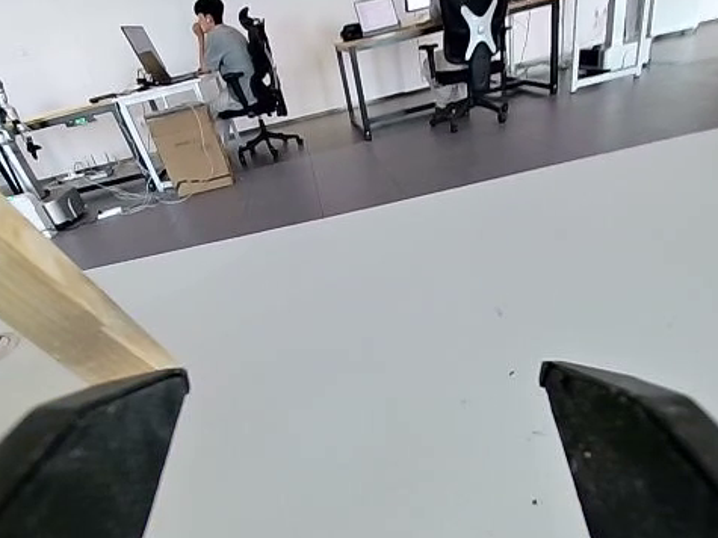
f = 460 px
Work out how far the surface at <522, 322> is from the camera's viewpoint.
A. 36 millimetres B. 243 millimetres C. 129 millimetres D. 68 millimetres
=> B
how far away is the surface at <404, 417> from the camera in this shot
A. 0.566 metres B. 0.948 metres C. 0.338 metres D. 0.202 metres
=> D
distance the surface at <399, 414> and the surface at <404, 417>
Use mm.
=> 3 millimetres
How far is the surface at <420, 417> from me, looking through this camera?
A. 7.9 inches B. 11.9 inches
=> A
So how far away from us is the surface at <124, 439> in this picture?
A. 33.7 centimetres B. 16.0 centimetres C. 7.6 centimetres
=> C
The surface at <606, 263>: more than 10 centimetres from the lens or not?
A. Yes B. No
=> A
